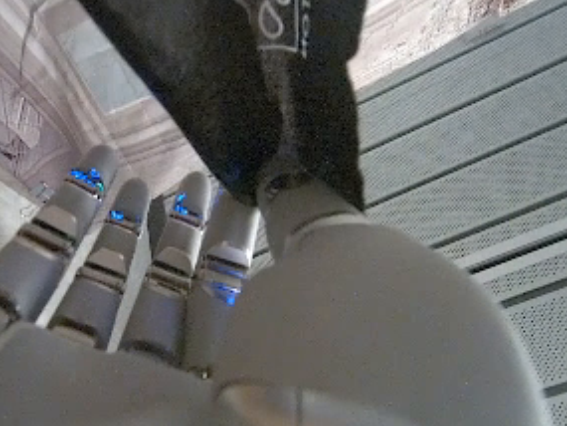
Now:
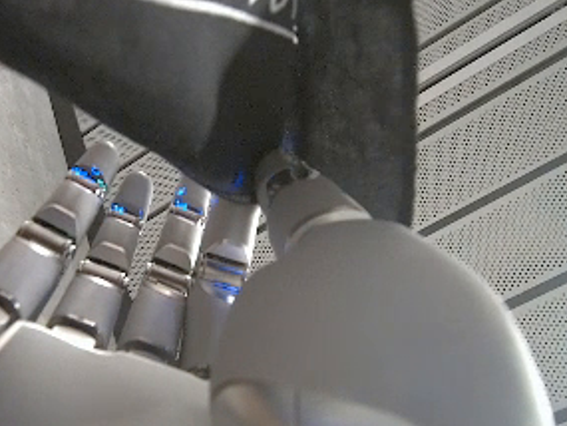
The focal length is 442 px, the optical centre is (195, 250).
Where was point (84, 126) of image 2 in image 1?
hidden
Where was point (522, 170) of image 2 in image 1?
out of view
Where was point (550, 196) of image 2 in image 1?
out of view
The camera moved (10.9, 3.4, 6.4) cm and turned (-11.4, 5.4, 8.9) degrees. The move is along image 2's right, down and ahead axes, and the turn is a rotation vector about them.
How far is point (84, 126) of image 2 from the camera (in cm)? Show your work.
In image 1: hidden, so can't triangulate
Depth ≈ 144.5 cm
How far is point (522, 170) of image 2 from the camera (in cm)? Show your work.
In image 1: out of view, so can't triangulate
Depth ≈ 92.9 cm
